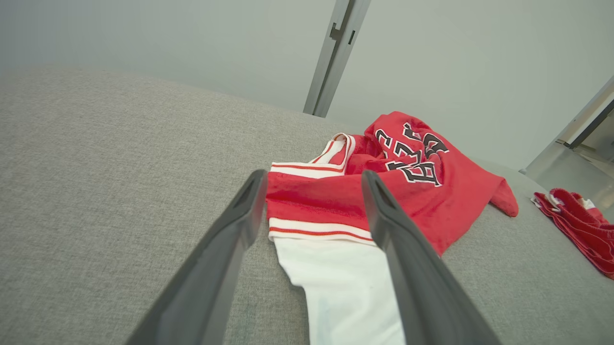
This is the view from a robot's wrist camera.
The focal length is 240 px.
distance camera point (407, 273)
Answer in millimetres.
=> Roughly 63 mm.
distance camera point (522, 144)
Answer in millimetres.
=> Roughly 903 mm.
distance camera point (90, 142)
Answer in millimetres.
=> Roughly 216 mm.
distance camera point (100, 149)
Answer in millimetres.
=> Roughly 212 mm.
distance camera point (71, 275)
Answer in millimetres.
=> Roughly 135 mm.
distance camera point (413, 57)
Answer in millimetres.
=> Roughly 664 mm.
